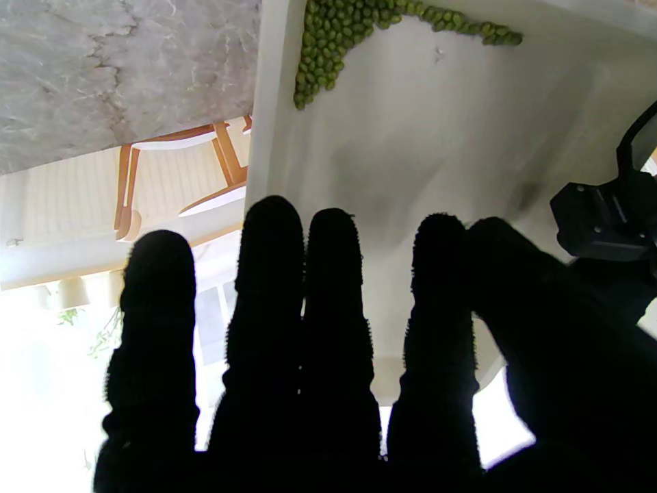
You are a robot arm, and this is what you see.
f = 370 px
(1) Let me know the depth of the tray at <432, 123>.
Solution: 8.7 inches.
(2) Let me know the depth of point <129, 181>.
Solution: 21.6 inches.
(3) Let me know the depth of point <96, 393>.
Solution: 18.1 inches.
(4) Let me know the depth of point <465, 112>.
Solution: 8.6 inches.
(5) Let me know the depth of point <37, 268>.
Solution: 19.6 inches.
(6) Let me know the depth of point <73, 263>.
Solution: 19.9 inches.
